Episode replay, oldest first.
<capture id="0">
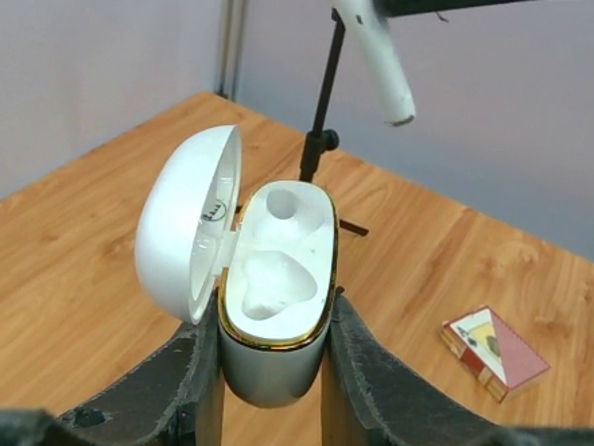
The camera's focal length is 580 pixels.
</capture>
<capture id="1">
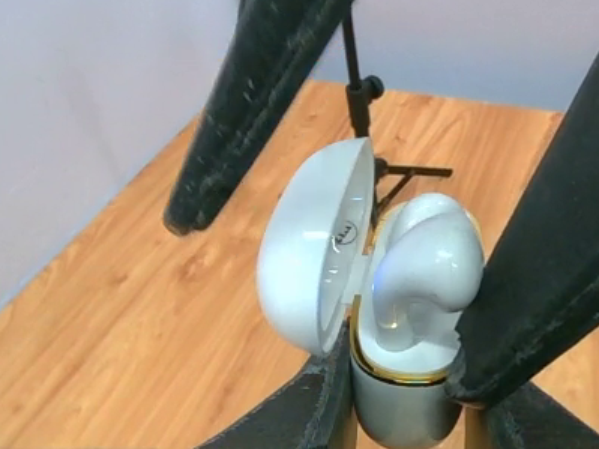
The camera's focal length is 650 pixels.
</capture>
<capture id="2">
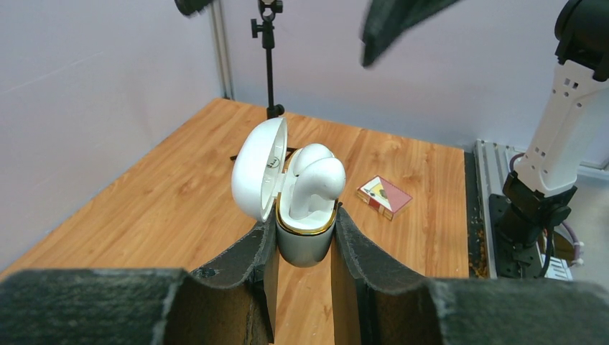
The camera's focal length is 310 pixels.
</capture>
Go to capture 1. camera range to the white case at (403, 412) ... 107 mm
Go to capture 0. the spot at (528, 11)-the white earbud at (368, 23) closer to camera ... The white earbud at (368, 23)
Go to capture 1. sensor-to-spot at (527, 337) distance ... 84 mm
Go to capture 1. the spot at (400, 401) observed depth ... 106 mm
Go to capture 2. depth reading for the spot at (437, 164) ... 724 mm
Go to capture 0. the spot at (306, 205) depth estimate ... 134 mm
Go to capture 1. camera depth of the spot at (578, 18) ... 730 mm
